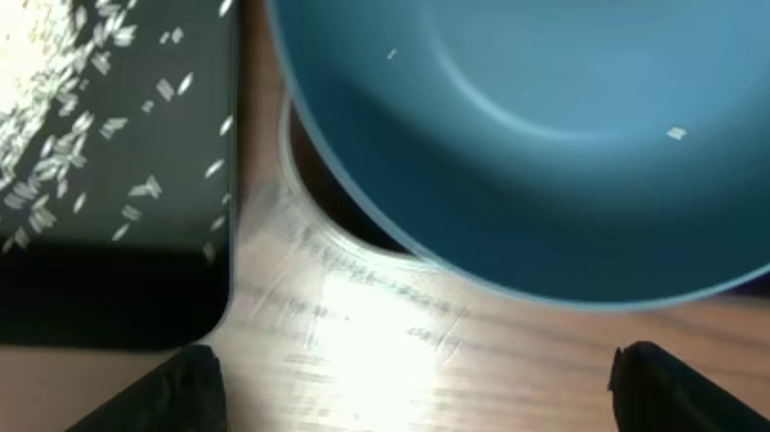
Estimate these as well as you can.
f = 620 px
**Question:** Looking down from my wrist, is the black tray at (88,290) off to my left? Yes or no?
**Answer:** Yes.

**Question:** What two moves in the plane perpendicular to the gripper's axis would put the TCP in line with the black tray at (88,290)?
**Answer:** 115mm left, then 66mm down.

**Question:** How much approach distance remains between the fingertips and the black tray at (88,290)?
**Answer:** About 104mm.

